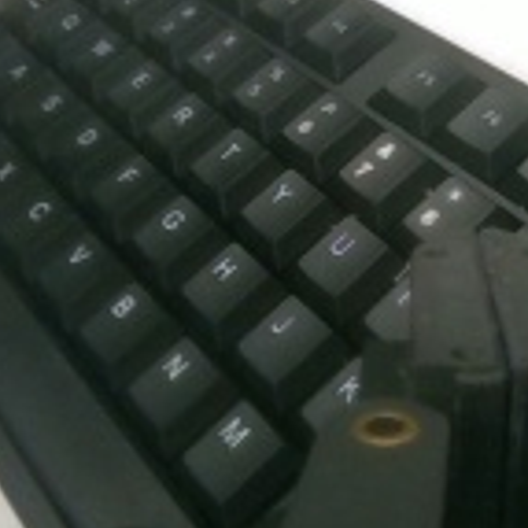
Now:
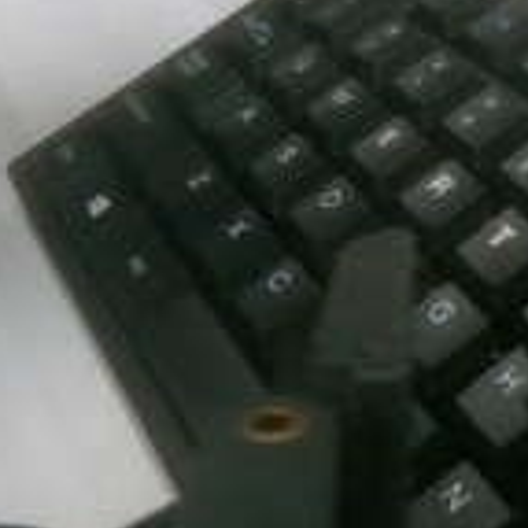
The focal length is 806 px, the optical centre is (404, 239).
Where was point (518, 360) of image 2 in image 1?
[238, 251]
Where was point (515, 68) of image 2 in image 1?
[254, 9]
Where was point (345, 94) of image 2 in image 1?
[106, 45]
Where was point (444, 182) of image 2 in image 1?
[187, 112]
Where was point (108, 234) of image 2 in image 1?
out of view
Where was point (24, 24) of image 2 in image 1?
out of view
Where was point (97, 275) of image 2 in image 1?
out of view
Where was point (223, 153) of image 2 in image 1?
out of view
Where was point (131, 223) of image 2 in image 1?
out of view
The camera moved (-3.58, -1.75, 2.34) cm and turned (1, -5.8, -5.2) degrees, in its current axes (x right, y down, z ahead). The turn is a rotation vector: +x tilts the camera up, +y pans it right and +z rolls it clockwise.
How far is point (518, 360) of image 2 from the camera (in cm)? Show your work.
In image 1: (238, 251)
Lens distortion: small
With the camera's turn undone = (238, 251) rotated by (-1, 5.8, 5.2) degrees = (320, 254)
Disparity in x = 320 - 518 = -198 px
Pixels from centre = 320 - 404 = -84 px
Depth = (focal length * move right - pixels from centre * move ahead) / disparity = (806 * (-3.58) - (-84) * 2.34) / (-198) = (-2885.48 - (-196.56)) / (-198) = -2688.92 / (-198) = 13.6 cm
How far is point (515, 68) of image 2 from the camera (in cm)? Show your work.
In image 1: (254, 9)
Lens distortion: small
With the camera's turn undone = (254, 9) rotated by (-1, 5.8, 5.2) degrees = (358, 18)
Disparity in x = 358 - 515 = -157 px
Pixels from centre = 358 - 404 = -46 px
Depth = (focal length * move right - pixels from centre * move ahead) / disparity = (806 * (-3.58) - (-46) * 2.34) / (-157) = (-2885.48 - (-107.64)) / (-157) = -2777.84 / (-157) = 17.7 cm
